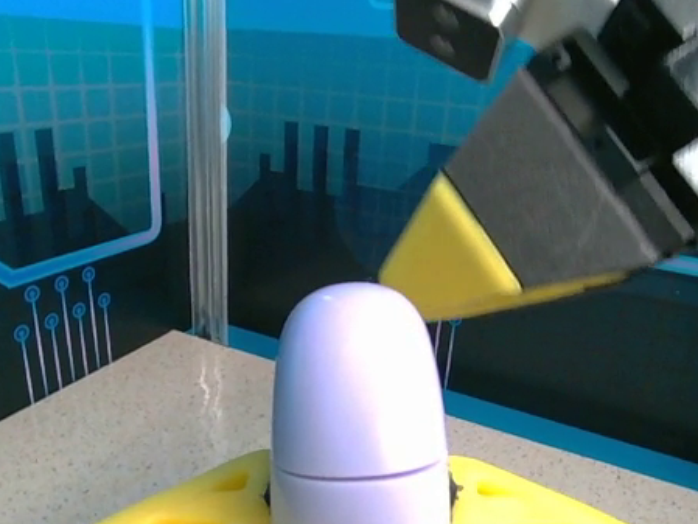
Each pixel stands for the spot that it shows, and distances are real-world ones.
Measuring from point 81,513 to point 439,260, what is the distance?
1.614ft

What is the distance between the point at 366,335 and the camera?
66mm

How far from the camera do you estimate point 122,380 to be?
729 mm

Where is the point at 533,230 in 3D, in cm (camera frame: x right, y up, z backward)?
(4.5, 0.8, -14.6)

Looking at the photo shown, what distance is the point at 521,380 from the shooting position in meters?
0.713

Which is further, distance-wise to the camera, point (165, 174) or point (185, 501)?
point (165, 174)

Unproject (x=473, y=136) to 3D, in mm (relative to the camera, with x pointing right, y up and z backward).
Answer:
(31, 32, -153)

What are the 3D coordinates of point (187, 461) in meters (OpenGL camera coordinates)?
(-0.159, -0.196, -0.594)

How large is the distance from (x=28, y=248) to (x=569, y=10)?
607 mm

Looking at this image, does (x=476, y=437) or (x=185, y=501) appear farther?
(x=476, y=437)

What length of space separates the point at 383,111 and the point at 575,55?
1.847 feet

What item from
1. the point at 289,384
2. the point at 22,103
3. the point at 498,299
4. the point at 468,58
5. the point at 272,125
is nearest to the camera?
the point at 289,384

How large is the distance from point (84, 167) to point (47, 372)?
0.235m

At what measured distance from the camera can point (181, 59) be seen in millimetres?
771

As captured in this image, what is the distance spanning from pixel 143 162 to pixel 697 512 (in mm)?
710

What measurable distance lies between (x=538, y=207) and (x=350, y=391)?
10.0 centimetres

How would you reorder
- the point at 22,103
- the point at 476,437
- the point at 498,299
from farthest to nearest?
1. the point at 476,437
2. the point at 22,103
3. the point at 498,299

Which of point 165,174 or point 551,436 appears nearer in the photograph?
point 551,436

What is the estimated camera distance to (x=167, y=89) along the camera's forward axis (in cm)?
76.1

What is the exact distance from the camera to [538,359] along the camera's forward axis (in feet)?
2.289

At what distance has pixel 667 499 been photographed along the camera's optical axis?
57.2cm

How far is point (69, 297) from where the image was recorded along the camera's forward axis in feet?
2.265

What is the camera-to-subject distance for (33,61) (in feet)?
1.966
